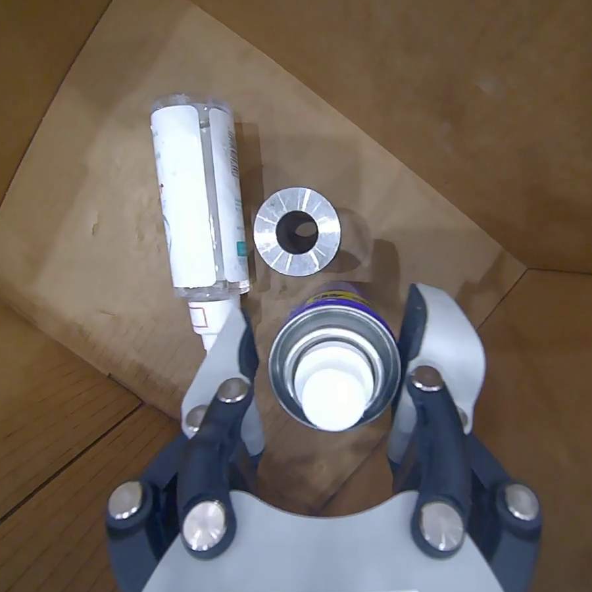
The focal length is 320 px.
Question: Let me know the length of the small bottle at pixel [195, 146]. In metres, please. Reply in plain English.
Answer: The span of the small bottle at pixel [195, 146] along its longest direction is 0.097 m.

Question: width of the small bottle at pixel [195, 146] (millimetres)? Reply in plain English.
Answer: The real width of the small bottle at pixel [195, 146] is roughly 37 mm.

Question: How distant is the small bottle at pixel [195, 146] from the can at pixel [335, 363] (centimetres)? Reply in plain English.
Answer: The 3D distance between the can at pixel [335, 363] and the small bottle at pixel [195, 146] comes to 12.6 cm.

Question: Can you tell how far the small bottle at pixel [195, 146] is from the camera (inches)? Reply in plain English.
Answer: In camera coordinates, the small bottle at pixel [195, 146] has a depth of 5.8 in.

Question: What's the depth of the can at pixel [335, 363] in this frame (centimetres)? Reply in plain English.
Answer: Measured from the camera, the can at pixel [335, 363] is 8.3 cm away.

